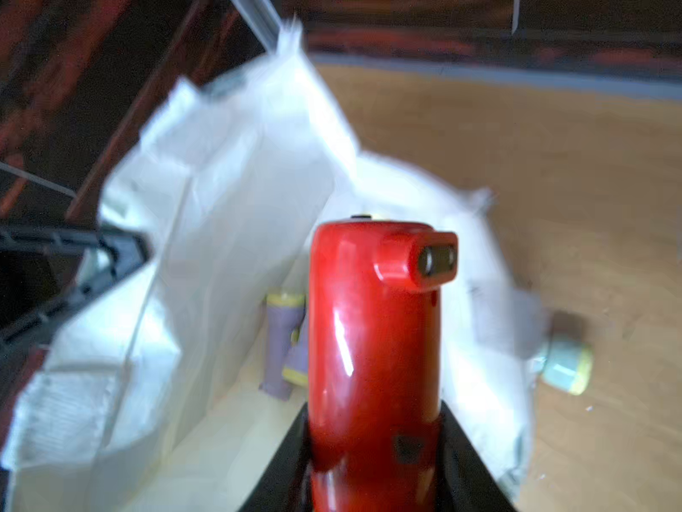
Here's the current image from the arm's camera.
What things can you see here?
A shiny red object, a white bag, small purple and yellow items, a pale green and yellow item, black gripper parts, a wooden surface

Determine whether the spot at pixel (127, 213) is positioned farther from the camera than the spot at pixel (101, 345). Yes or no?
No

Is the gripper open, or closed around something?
Closed around the red object

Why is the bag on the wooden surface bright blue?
The bag isn't bright blue; it's white.

